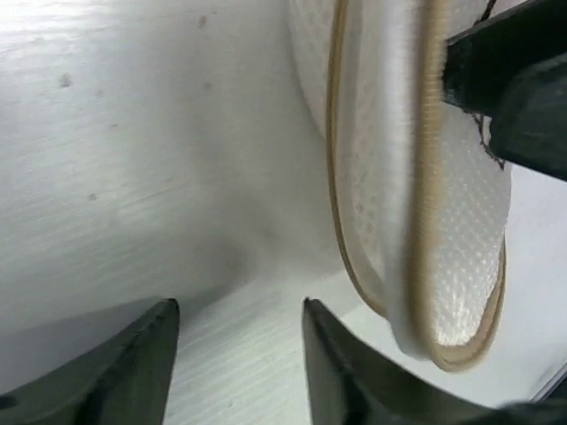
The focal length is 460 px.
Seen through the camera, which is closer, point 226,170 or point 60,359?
point 60,359

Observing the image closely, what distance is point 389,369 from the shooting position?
9.1 cm

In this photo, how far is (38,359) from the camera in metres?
0.124

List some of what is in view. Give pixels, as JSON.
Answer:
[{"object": "bag", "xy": [464, 239]}]

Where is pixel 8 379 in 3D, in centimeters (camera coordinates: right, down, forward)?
(-7.4, 4.5, 12.0)

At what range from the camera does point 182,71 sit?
13.5cm

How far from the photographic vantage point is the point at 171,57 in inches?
5.21

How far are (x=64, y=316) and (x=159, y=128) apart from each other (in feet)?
0.195

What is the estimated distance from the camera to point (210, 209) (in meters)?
0.150

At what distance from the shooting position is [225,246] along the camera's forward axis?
0.512 feet

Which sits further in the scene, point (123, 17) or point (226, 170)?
point (226, 170)

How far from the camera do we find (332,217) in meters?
0.186

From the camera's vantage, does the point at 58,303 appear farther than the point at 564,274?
No

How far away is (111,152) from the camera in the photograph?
0.126m

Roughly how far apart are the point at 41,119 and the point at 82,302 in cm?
5.1

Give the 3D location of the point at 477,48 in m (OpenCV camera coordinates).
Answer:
(0.049, -0.042, 0.119)

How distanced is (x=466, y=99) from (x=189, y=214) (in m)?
0.086

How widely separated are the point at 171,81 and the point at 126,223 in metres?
0.043
